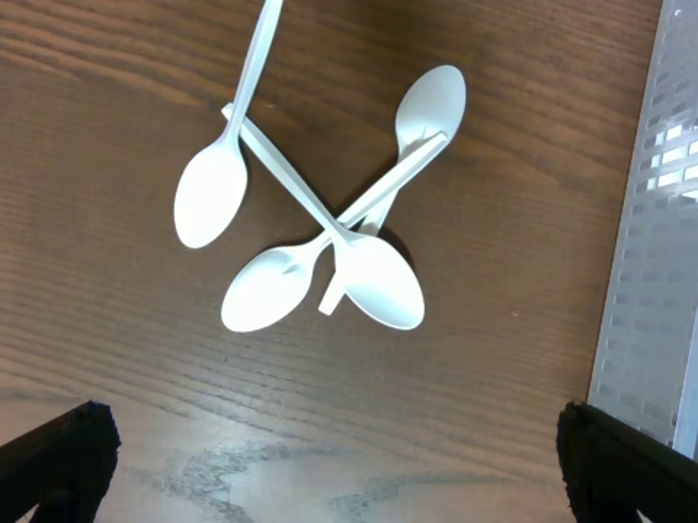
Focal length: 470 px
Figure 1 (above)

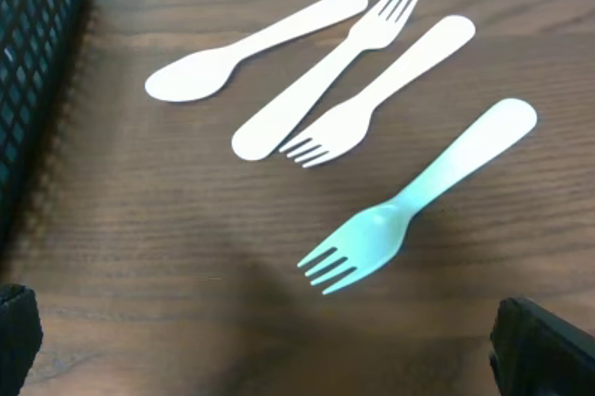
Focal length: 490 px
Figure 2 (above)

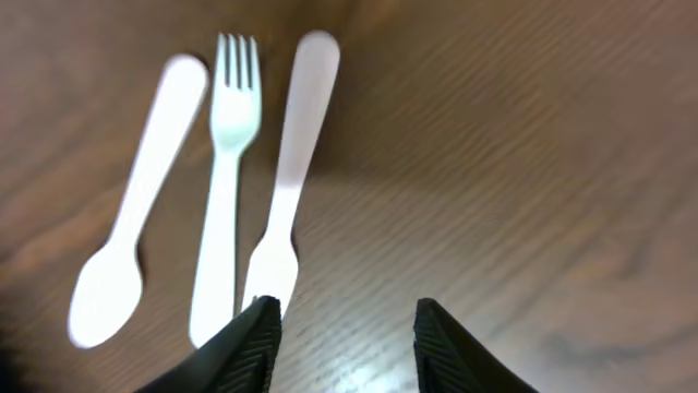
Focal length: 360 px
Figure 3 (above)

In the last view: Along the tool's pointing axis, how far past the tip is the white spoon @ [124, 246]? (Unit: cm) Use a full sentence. Looking down the gripper's axis, the fingertips are behind the white spoon @ [124, 246] by 8.9 cm.
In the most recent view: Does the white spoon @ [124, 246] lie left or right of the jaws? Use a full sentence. The side of the gripper that the white spoon @ [124, 246] is on is the left.
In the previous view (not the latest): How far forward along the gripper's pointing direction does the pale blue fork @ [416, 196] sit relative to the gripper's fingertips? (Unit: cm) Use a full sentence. The approach-axis offset between the TCP and the pale blue fork @ [416, 196] is 13.6 cm.
